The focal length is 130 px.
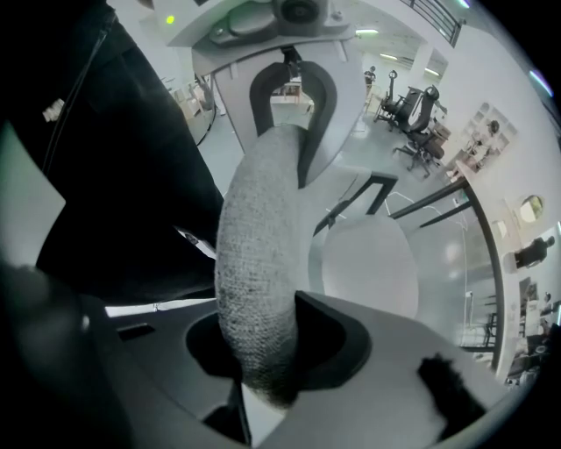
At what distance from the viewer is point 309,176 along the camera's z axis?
0.099 m

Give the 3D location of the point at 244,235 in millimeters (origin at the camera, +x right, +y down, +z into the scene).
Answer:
(-19, 6, 66)

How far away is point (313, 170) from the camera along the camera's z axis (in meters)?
0.095

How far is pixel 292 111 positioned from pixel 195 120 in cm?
165.6

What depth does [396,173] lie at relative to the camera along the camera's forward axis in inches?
48.02

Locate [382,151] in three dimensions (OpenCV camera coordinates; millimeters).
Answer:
(1381, -997, 1401)

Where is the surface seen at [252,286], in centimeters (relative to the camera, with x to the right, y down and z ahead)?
(-1.4, 3.1, 6.0)

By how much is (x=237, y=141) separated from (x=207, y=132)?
0.636 m

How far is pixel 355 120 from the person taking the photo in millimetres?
69

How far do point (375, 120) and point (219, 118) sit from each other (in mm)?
2825

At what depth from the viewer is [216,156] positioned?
1175mm

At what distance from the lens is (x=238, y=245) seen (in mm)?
64

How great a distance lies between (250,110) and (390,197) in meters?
1.441

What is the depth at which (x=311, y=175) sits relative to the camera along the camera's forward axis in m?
0.098

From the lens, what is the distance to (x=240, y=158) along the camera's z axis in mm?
1146

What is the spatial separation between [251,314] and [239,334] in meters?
0.013

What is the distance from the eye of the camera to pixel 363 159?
4.262ft
